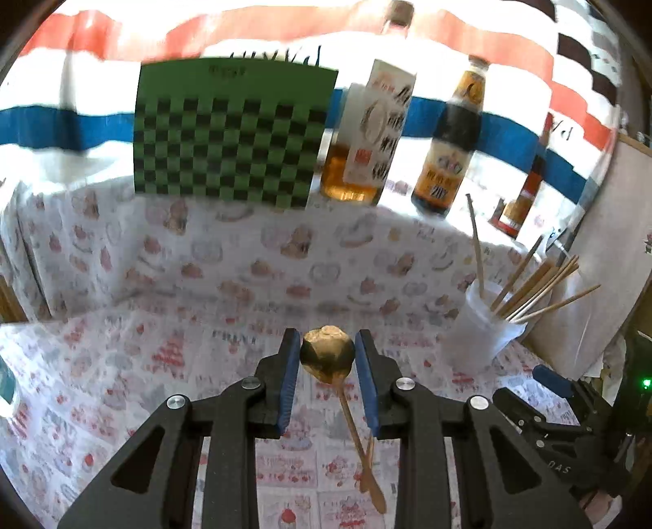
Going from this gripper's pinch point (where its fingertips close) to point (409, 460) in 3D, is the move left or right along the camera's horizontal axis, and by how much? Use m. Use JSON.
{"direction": "right", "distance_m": 0.022}

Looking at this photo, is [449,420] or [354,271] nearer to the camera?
[449,420]

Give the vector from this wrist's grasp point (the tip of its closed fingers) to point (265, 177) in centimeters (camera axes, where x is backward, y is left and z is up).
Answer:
(-6.8, 5.0, 11.5)

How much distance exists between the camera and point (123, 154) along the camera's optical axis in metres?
0.213

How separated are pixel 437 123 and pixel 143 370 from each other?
444 millimetres

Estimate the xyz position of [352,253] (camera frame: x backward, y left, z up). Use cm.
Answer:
(-27.8, -3.1, 2.0)

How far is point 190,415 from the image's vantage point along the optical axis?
0.065 metres

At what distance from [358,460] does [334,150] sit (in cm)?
29.6

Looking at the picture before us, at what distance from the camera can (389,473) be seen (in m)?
0.163

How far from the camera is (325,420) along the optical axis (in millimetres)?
202

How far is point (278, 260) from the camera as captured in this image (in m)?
0.266

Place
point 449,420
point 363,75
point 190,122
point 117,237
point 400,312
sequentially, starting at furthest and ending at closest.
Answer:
point 400,312, point 117,237, point 363,75, point 190,122, point 449,420

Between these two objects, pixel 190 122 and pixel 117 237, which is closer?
pixel 190 122

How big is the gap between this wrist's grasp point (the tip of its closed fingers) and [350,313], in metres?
0.209

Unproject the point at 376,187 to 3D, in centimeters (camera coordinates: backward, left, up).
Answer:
(-26.2, -5.7, 9.3)

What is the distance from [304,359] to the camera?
0.384ft

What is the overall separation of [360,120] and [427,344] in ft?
0.949

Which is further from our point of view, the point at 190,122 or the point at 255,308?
the point at 255,308

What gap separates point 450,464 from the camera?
171mm

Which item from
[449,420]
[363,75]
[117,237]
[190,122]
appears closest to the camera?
[449,420]

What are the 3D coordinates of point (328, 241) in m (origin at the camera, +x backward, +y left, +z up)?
(-0.264, -0.004, 0.032)

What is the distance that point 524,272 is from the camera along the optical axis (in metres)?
0.346

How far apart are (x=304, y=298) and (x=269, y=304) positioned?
4.5cm

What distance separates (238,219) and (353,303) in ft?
0.589

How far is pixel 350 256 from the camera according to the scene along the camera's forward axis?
280mm

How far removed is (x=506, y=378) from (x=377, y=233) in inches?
11.71

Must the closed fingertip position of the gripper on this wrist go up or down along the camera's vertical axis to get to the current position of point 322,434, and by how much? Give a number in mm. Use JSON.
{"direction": "down", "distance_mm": 110}
